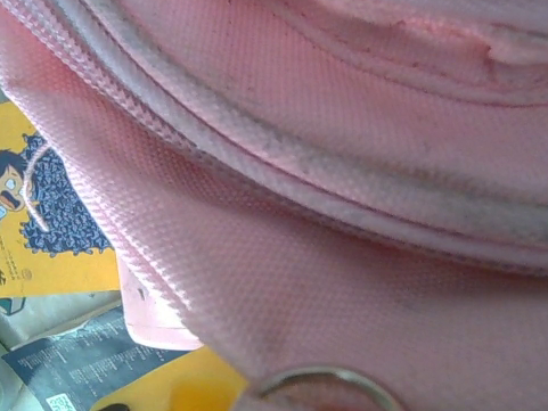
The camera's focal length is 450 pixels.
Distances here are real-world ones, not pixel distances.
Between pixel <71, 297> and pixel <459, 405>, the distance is 35 cm.
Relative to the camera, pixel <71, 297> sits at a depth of 36 cm.
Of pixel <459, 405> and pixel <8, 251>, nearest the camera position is pixel <459, 405>.
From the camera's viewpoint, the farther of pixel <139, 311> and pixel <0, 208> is pixel <0, 208>.
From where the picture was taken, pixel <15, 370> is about 37 cm away.
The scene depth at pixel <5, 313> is 37 cm.
